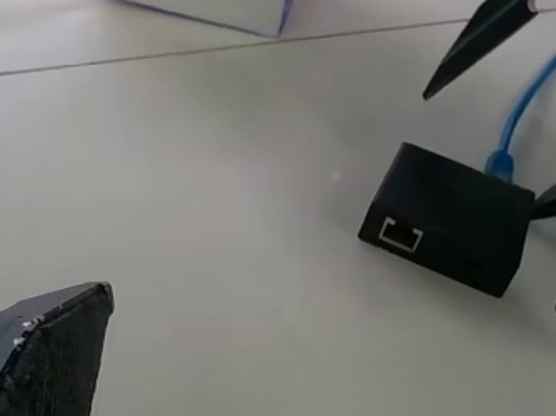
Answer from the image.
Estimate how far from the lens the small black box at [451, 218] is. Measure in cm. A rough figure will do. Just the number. 21
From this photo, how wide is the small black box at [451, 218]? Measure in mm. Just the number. 49
